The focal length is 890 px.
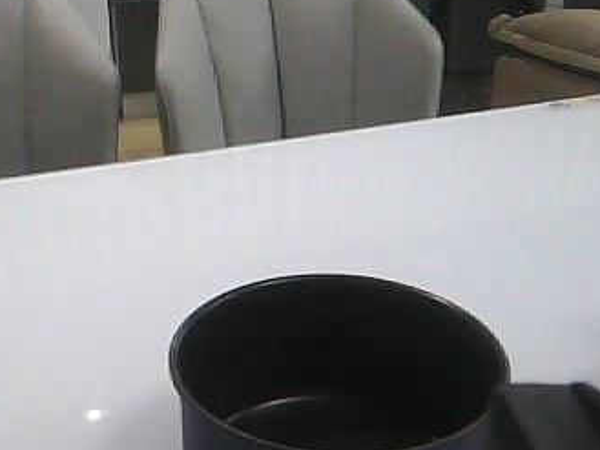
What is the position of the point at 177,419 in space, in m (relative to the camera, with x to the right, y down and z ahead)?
(-0.074, 0.119, 0.540)

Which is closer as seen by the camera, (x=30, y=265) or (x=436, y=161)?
(x=30, y=265)

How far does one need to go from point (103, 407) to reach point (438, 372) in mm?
207

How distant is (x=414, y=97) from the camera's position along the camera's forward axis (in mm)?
1448

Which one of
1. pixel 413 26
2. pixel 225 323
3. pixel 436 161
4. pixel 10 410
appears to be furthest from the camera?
pixel 413 26

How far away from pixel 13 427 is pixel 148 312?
0.156 metres

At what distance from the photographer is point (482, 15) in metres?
2.294

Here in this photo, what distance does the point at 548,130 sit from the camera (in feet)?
3.450

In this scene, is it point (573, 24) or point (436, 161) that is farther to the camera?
point (573, 24)

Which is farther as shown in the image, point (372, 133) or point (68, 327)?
point (372, 133)

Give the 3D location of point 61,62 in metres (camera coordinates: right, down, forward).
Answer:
(-0.349, -0.238, 1.283)

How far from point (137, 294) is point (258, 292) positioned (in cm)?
19.6

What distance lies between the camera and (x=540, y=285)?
712mm

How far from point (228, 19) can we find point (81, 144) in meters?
0.311

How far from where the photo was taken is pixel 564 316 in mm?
668

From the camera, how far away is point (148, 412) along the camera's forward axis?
54.5 cm

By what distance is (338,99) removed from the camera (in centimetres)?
147.8

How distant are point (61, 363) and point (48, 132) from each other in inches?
30.96

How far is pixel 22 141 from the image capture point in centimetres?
132.5

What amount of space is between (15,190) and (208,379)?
1.500 feet

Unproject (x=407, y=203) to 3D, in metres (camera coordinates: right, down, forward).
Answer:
(0.101, -0.021, 0.858)

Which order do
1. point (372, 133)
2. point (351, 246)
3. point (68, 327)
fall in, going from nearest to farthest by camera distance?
point (68, 327)
point (351, 246)
point (372, 133)

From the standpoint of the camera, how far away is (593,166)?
0.946 m
